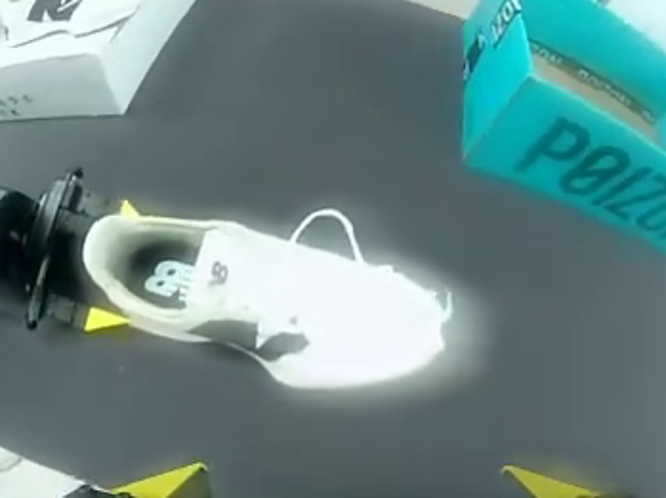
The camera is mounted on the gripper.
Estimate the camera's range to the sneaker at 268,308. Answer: The depth is 26.7 cm.
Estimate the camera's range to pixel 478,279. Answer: The depth is 38.9 cm.
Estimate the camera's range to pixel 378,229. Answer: The depth is 39.4 cm.
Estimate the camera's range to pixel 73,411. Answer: The depth is 29.6 cm.
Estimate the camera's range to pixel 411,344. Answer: The depth is 30.1 cm.
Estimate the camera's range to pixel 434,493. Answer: The depth is 30.9 cm.
